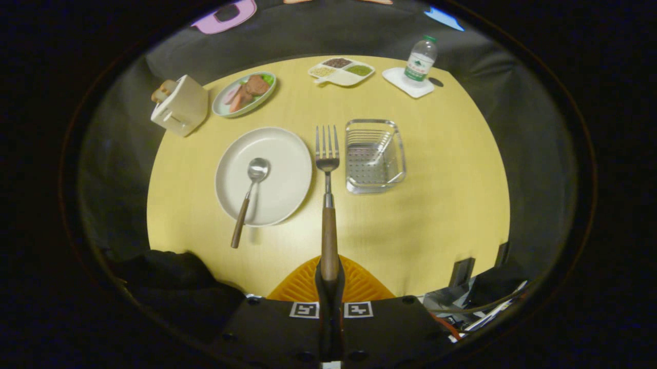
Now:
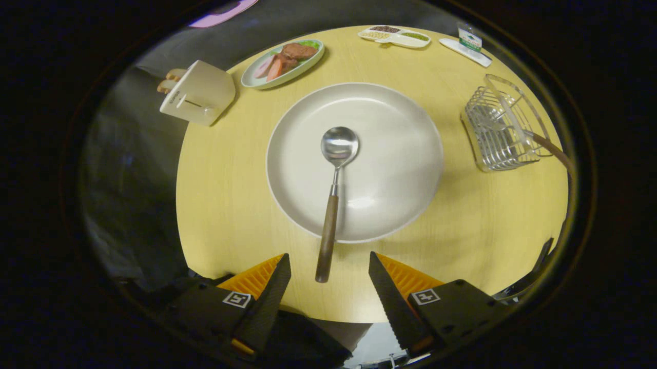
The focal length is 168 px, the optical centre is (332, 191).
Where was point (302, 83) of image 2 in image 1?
[251, 117]
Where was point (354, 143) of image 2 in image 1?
[265, 169]
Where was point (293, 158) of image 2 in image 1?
[232, 173]
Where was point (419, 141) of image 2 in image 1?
[303, 171]
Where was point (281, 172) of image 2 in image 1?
[223, 182]
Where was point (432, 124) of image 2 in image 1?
[310, 160]
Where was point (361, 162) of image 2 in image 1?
[269, 180]
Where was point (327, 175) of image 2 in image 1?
[248, 186]
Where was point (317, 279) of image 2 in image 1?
[231, 246]
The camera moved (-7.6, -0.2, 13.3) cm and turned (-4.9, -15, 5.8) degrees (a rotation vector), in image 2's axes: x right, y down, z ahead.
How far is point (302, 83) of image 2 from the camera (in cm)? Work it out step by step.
Match in image 1: (251, 117)
Lens distortion: too large to triangulate
Depth: about 23.8 cm
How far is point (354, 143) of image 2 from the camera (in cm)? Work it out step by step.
Match in image 1: (265, 169)
Lens distortion: too large to triangulate
Depth: about 18.3 cm
